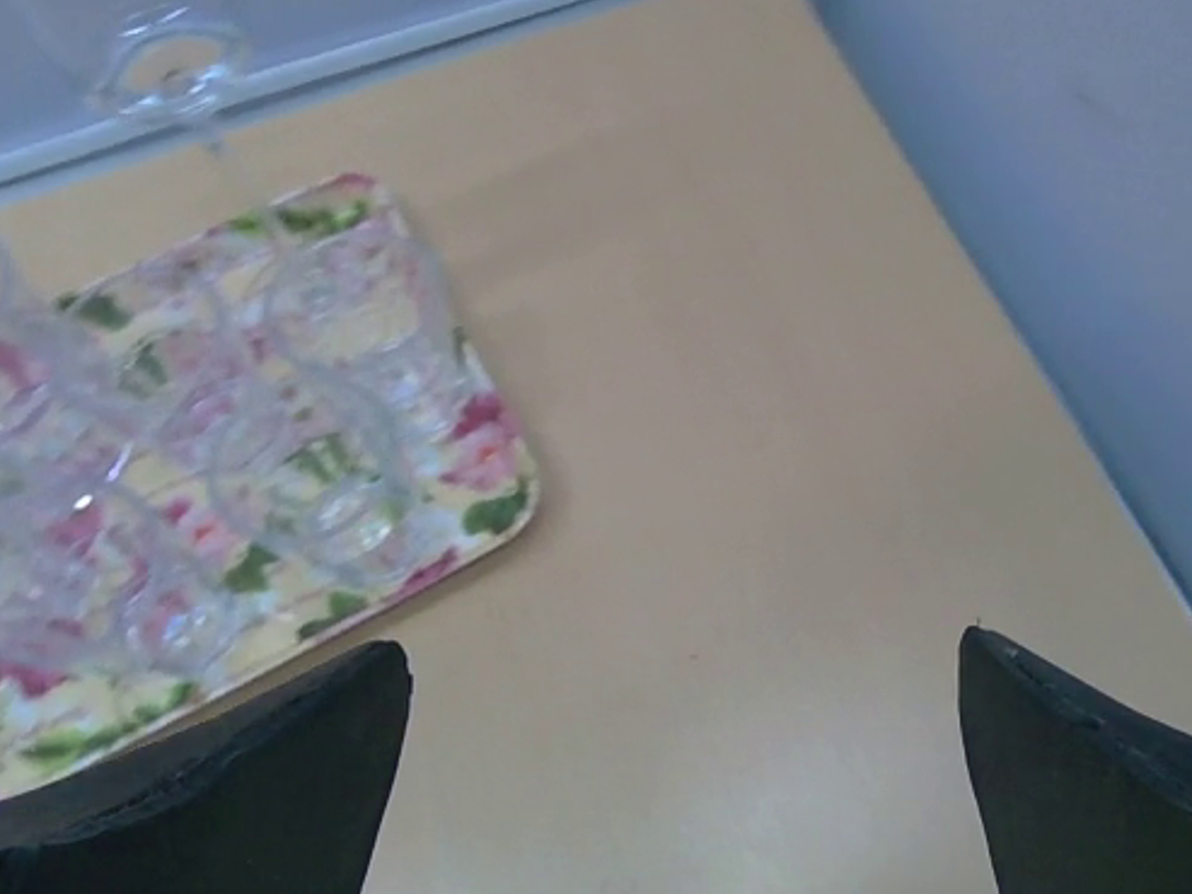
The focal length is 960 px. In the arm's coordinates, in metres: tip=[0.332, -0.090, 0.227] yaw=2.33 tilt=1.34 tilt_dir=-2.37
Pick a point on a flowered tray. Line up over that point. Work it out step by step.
Flowered tray: at (39, 723)
Going straight down, the gripper lands at: (741, 854)
Gap right in the image ≈ -0.264 m
Gap up in the image ≈ 0.049 m
Image right, in the arm's axes = (cos(yaw), sin(yaw)) = (cos(2.33), sin(2.33)) = (-0.688, 0.725)
Image up, in the arm's axes = (-sin(yaw), cos(yaw)) = (-0.725, -0.688)
Move = gap right × image right + gap up × image up = -0.264 × (-0.688, 0.725) + 0.049 × (-0.725, -0.688) = (0.146, -0.225) m
Goal = tip + move = (0.332, -0.090) + (0.146, -0.225) = (0.478, -0.315) m
Distance to move = √(0.146² + (-0.225)²) = 0.268 m
Lined up to begin with (within 0.02 m)? 0.268 ≥ 0.02, so no
